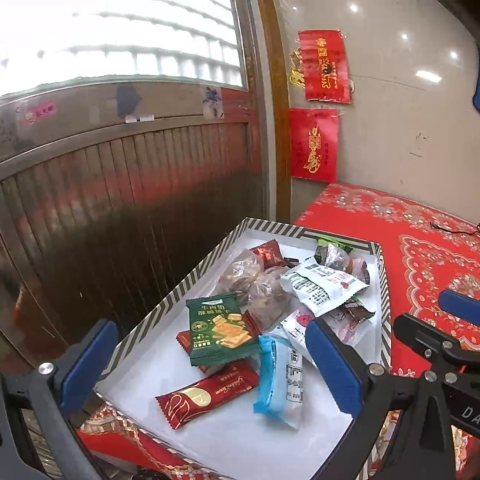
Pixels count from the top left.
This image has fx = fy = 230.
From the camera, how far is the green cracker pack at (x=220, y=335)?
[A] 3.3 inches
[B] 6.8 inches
[B]
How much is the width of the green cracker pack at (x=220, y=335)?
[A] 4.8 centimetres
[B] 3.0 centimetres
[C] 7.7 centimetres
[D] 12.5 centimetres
[A]
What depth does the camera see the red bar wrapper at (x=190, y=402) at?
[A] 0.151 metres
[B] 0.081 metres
[A]
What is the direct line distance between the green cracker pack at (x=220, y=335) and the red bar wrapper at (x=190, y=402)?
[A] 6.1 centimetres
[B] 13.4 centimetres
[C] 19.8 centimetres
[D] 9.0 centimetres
[A]
